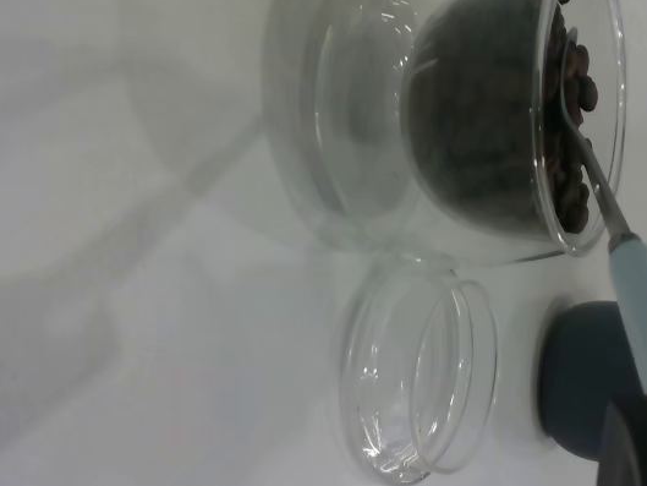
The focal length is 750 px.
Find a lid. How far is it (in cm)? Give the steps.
Pixel: (420, 370)
Opposite edges: (408, 483), (429, 271)
Apparent span = √((429 - 408)² + (483 - 271)²) = 213 px
Actual span ≈ 8.9 cm
Depth = focal length · actual span / apparent span = 750 · 8.9 / 213 = 31.3 cm
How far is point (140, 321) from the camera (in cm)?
18.8
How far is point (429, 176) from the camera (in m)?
0.222
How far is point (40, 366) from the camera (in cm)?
16.7
